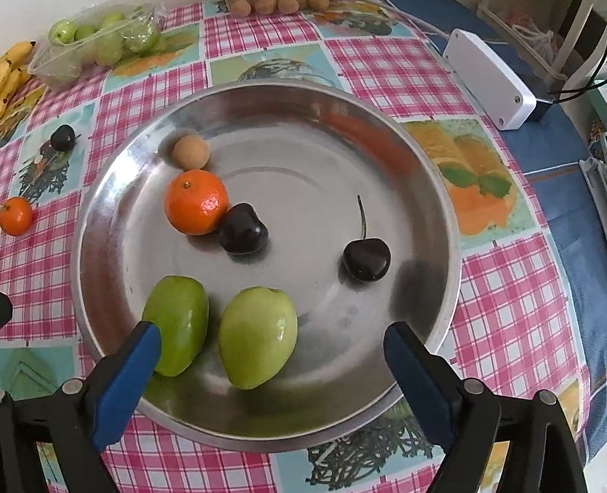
(1) Estimate, in the real 3D scene, the distance from the point at (367, 466) to the steel plate @ (442, 201). Measure in cm.
Solution: 16.3 cm
(2) Estimate, in the real 3D scene, the distance from the orange tangerine @ (197, 208) to the silver plate @ (427, 181). Measure in cm.
Solution: 14.0 cm
(3) Estimate, in the real 3D scene, the distance from the point at (322, 155) to the point at (296, 108). Measure in cm.
Solution: 4.1 cm
(4) Estimate, in the real 3D scene, the distance from the point at (151, 118) to the point at (335, 281). Measure in cm.
Solution: 17.3 cm
